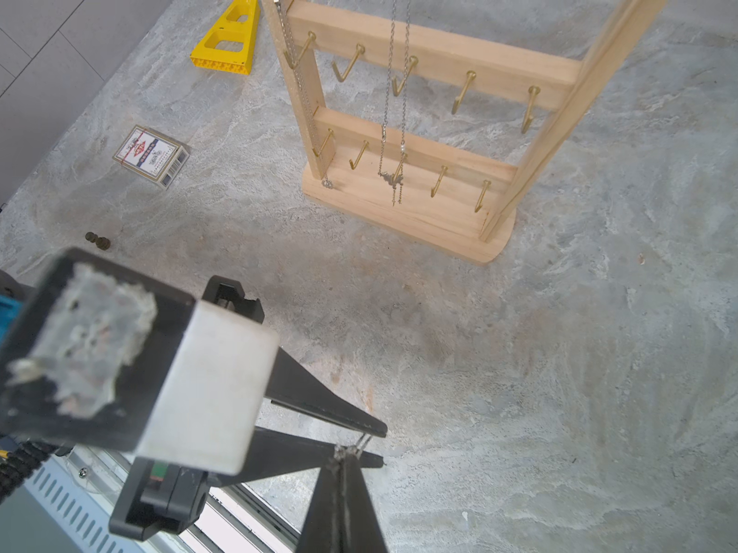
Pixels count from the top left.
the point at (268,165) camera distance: 0.42 m
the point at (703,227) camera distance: 0.38 m
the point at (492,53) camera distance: 0.21 m
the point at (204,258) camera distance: 0.39 m
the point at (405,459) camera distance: 0.31 m
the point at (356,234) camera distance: 0.39 m
